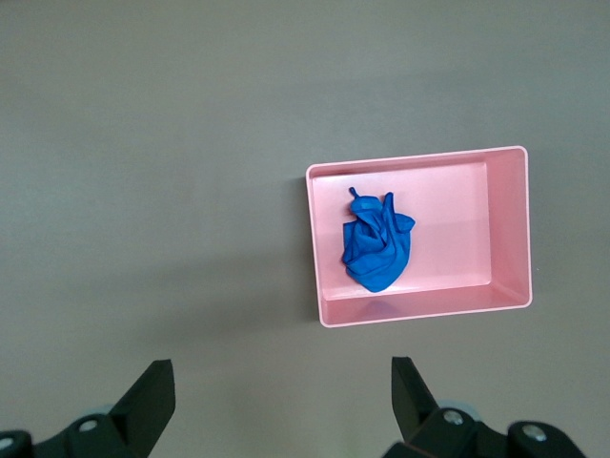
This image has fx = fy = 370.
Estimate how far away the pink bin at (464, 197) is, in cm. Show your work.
True size ≈ 33.4 cm
Edges: (313, 246), (528, 227)
Size in the image = √((528 − 313)² + (246 − 227)²) = 216 px
Depth = focal length × true size ÷ size in the image = 370 × 33.4 ÷ 216 = 57.2 cm
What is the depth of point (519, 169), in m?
0.546
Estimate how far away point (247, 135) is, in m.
0.613
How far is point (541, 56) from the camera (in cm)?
60.7
